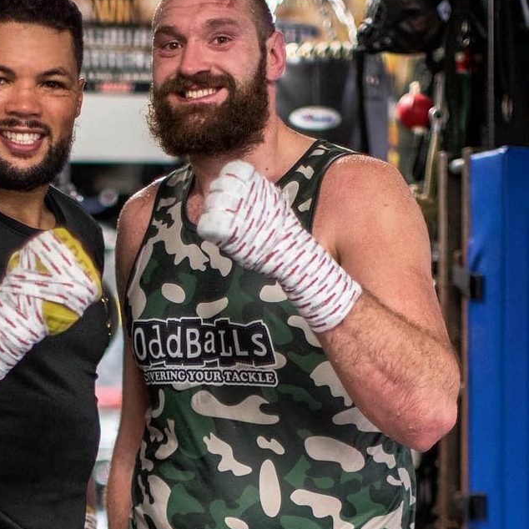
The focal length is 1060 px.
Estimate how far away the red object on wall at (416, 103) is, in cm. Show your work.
Edge pixels: (414, 81), (413, 130)
Real span ≈ 16.2 cm
Apparent span = √((414 - 413)² + (130 - 81)²) = 49 px
Distance = focal length · real span / apparent span = 1060 · 16.2 / 49 = 350.4 cm
